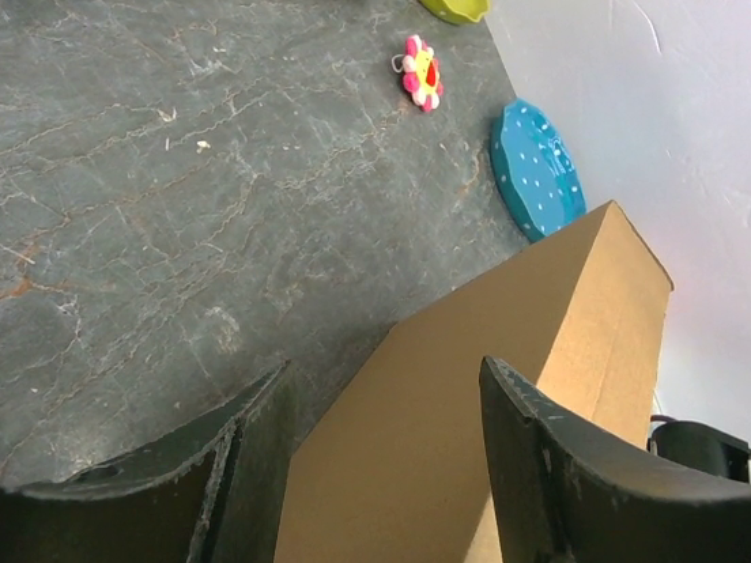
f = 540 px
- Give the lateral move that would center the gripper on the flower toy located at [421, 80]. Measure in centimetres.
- 2.7 cm right
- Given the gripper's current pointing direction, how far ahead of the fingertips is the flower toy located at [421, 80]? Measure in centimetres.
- about 38.9 cm
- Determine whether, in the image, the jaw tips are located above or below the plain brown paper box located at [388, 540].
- above
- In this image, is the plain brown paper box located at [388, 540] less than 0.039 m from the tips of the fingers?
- no
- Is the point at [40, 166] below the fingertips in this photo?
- no
